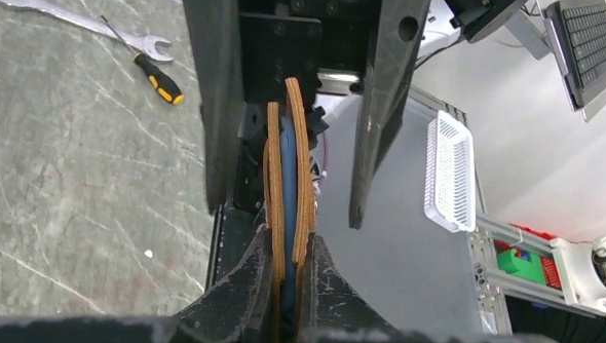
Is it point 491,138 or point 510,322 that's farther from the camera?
point 491,138
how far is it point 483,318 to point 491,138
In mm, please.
829mm
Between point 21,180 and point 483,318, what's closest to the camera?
point 21,180
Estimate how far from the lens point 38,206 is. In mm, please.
476mm
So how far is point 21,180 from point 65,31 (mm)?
225mm
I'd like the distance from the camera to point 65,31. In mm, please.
595mm
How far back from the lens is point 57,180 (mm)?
499mm
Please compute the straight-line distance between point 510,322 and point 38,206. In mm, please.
841mm
